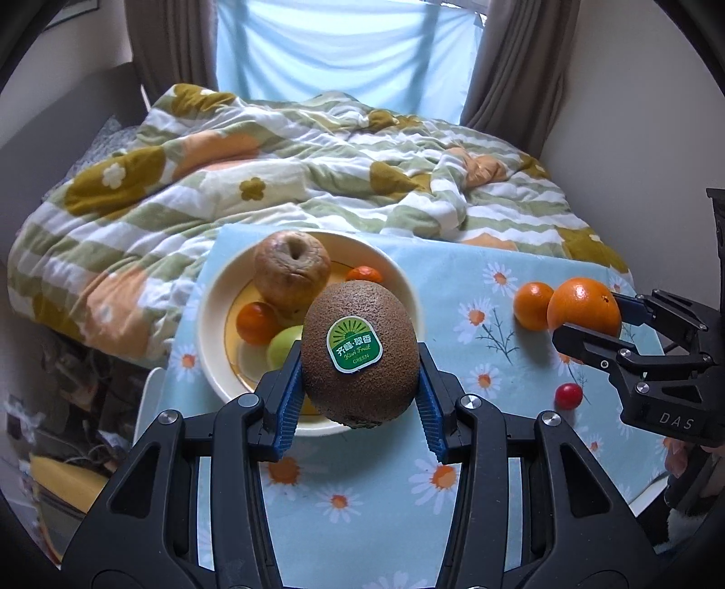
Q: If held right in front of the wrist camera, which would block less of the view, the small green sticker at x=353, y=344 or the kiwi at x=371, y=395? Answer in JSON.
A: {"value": "the small green sticker"}
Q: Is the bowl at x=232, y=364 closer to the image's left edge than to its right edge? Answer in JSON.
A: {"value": "yes"}
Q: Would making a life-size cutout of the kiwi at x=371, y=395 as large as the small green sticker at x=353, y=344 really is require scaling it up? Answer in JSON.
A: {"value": "no"}
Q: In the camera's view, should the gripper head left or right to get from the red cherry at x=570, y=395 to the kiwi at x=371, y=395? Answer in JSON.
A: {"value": "left"}
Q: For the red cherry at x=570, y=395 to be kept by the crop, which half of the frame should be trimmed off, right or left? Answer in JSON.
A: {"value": "left"}
